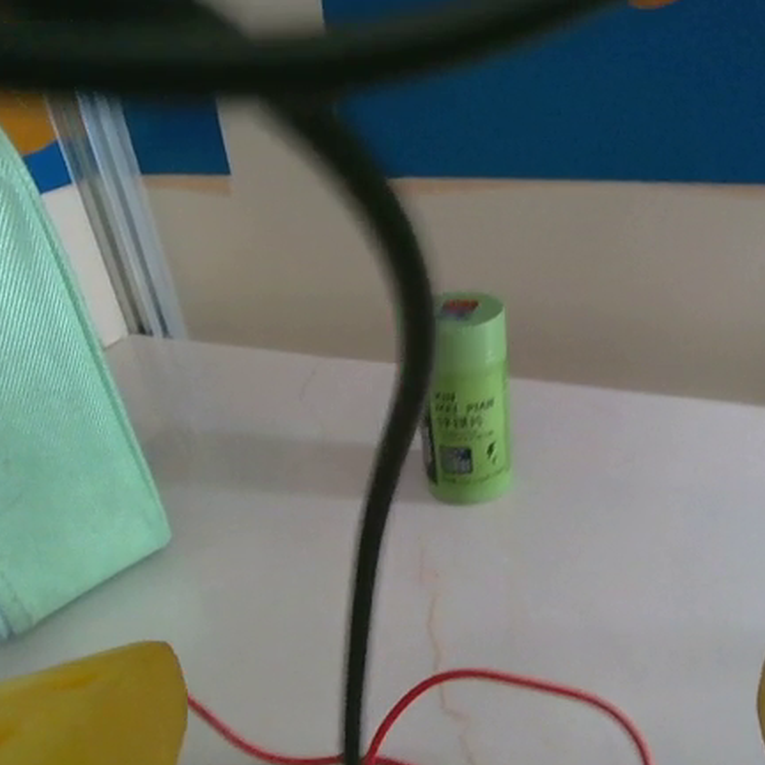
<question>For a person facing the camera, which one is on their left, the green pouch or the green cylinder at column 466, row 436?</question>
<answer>the green cylinder</answer>
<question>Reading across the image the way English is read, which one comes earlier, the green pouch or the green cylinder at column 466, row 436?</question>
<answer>the green pouch</answer>
